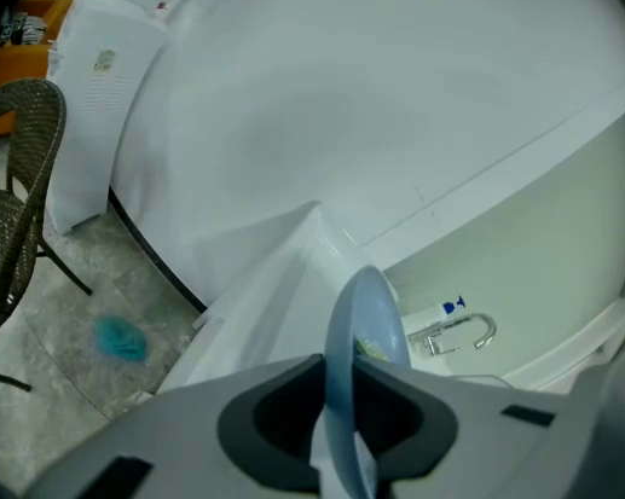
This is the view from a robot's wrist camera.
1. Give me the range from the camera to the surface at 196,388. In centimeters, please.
5.6 cm
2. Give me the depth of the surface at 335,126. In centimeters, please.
36.2 cm
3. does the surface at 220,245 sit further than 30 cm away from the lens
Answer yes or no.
yes
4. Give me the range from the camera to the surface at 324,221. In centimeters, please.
43.0 cm
